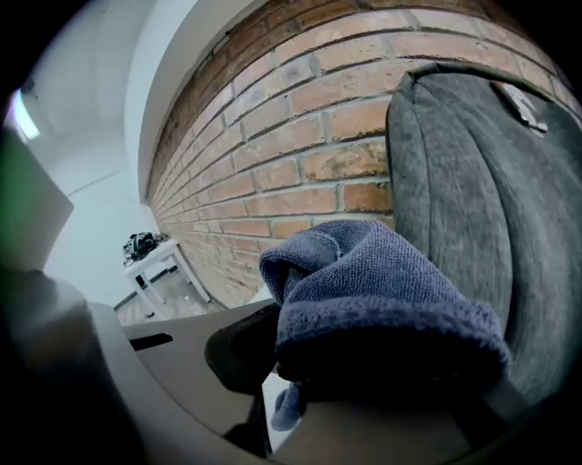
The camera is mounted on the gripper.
Operator: Tell me how far into the scene pixel (x=325, y=243) sits, measured from the camera. Report lengths in centimeters. Round it. Return JSON.
Robot: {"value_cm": 9}
Operator: Seen from the camera, which is farther off, pixel (x=388, y=204) or pixel (x=224, y=195)? Return JSON.
Robot: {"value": "pixel (x=224, y=195)"}
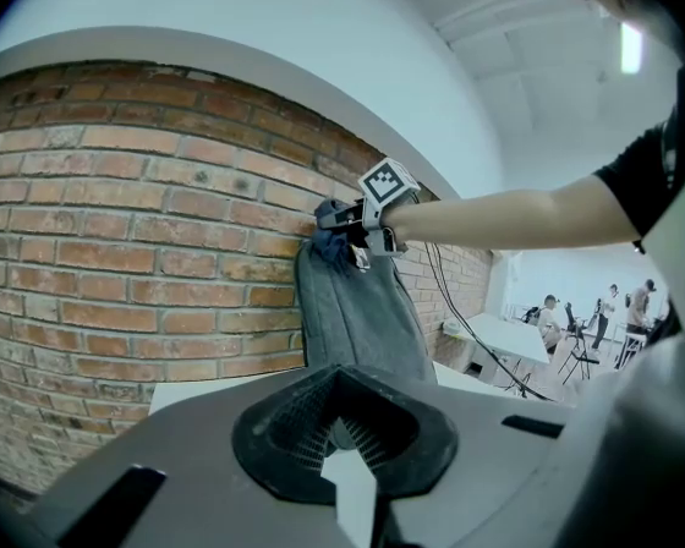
Operator: Tell me how far into the scene pixel (x=290, y=130) sits, measured from the camera. Report lengths in centimeters. Round it. Return JSON.
Robot: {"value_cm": 38}
Operator: Seen from the camera, which is farther off, pixel (x=432, y=168) or pixel (x=396, y=195)? Return JSON.
Robot: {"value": "pixel (x=432, y=168)"}
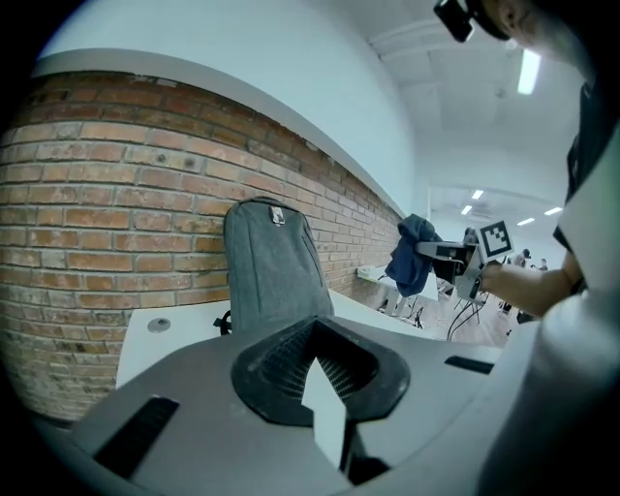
Operator: Tell me how far into the scene pixel (x=402, y=164) sits, measured from the camera. Report lengths in centimeters. Round it. Return JSON.
Robot: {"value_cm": 121}
Operator: Seen from the camera, which is farther off, pixel (x=325, y=111) or pixel (x=355, y=233)? Return JSON.
Robot: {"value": "pixel (x=355, y=233)"}
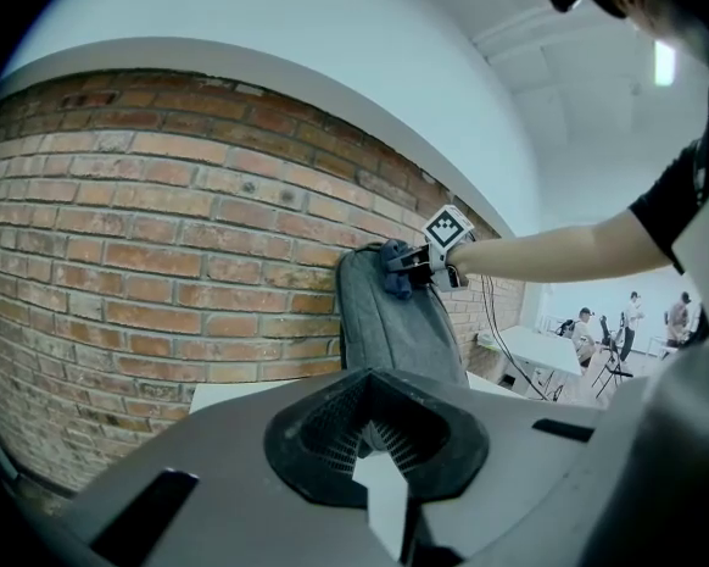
Operator: Tell me how far into the scene pixel (x=250, y=348) sits, measured from the camera. Report lengths in centimeters. Round it. Return JSON.
Robot: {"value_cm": 38}
Operator: Seen from the camera, which is farther off, pixel (x=233, y=162) or pixel (x=359, y=122)? Return JSON.
Robot: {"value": "pixel (x=359, y=122)"}
